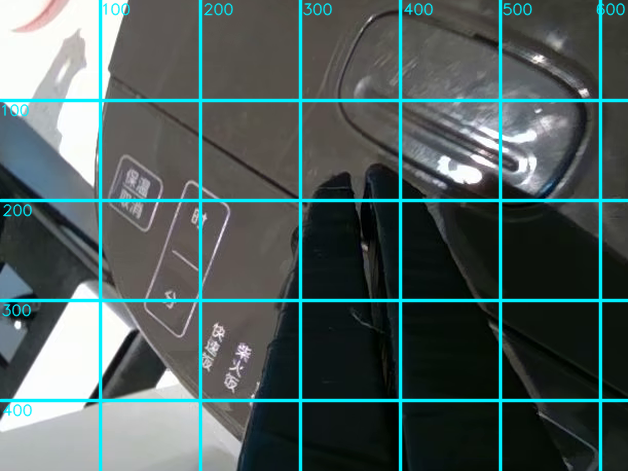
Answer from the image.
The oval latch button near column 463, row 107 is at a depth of 0.144 m.
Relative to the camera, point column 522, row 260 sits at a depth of 0.140 m.
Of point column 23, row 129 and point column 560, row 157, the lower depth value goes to point column 560, row 157.
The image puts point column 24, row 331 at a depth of 0.494 m.
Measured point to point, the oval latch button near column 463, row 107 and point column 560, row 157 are 0.024 m apart.
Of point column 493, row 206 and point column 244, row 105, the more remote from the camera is point column 244, row 105.
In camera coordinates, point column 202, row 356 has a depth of 0.200 m.
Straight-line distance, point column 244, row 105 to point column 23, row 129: 0.451 m.
